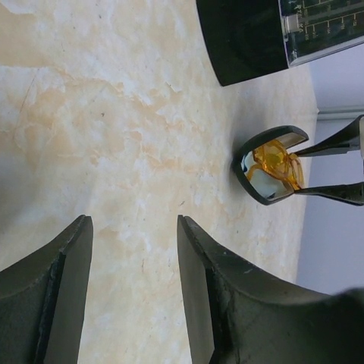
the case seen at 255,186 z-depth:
385 mm
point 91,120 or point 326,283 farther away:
point 326,283
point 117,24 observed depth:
203 mm
